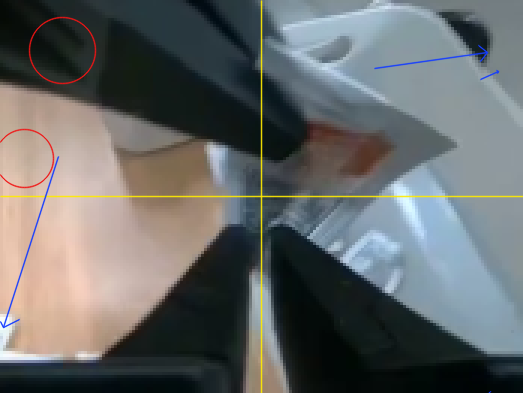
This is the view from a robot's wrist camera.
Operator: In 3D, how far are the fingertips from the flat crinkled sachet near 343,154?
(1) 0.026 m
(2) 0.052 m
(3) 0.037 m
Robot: (1)
